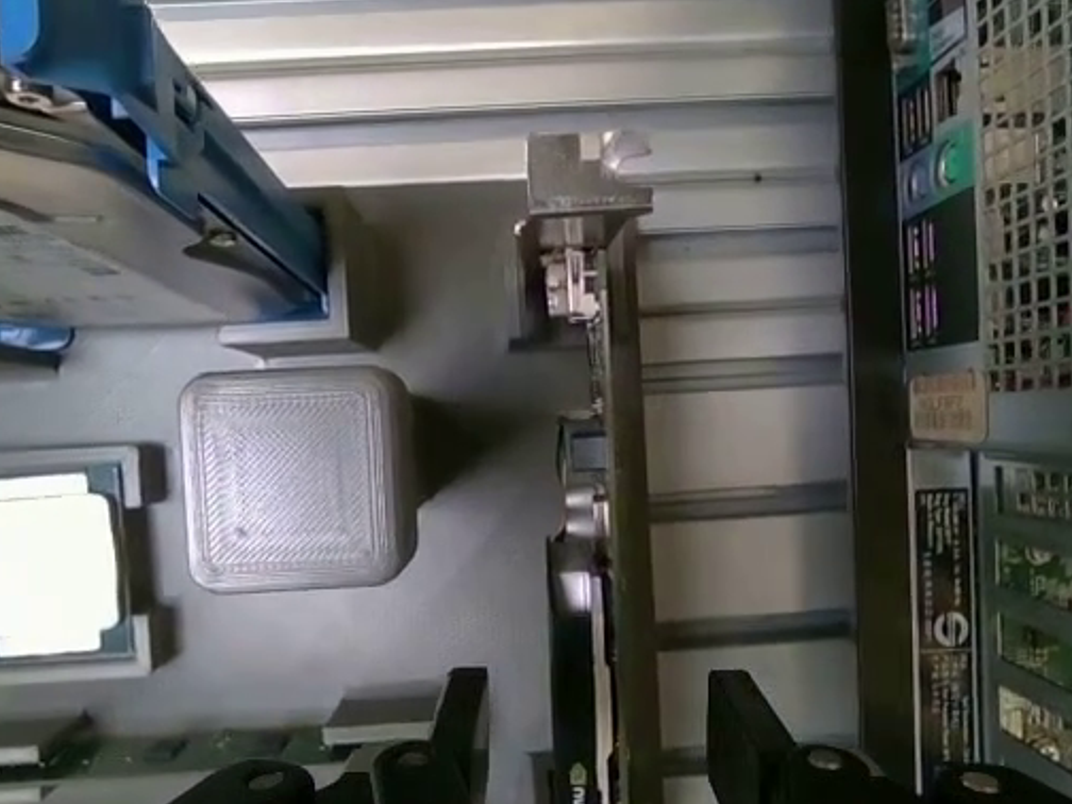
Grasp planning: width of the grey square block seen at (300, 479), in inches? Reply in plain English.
The grey square block seen at (300, 479) is approximately 1.2in in width.
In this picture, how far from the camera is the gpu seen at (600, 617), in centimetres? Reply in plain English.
The gpu seen at (600, 617) sits 17.3cm from the camera.
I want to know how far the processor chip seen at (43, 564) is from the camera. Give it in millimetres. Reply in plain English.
The range from the camera to the processor chip seen at (43, 564) is 225mm.
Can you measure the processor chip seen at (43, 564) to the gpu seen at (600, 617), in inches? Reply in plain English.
The distance separating the processor chip seen at (43, 564) and the gpu seen at (600, 617) is roughly 6.1in.
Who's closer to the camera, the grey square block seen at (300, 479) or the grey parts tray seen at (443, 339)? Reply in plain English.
Comparing the grey square block seen at (300, 479) with the grey parts tray seen at (443, 339), the nearer to the camera is the grey square block.
